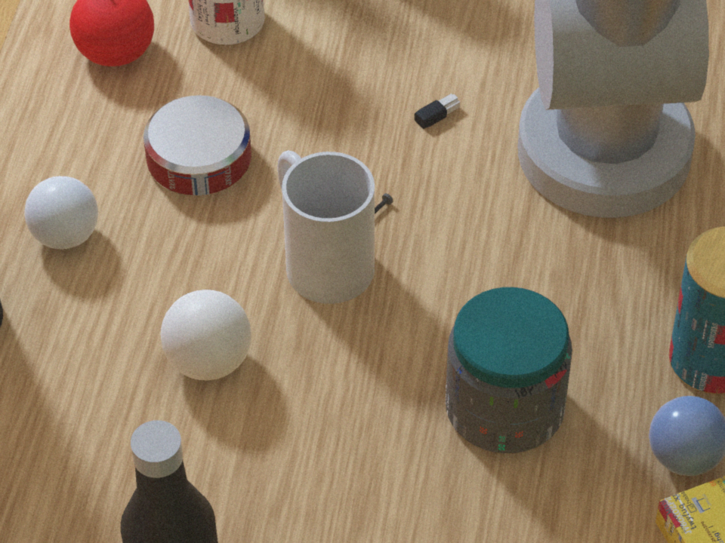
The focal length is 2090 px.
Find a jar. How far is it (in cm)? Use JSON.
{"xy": [508, 370], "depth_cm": 144.1}
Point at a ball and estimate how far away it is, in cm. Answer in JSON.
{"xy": [688, 436], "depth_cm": 145.9}
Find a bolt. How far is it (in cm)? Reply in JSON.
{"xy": [385, 200], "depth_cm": 165.5}
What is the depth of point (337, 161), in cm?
156.8
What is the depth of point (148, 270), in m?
1.620
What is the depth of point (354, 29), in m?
1.784
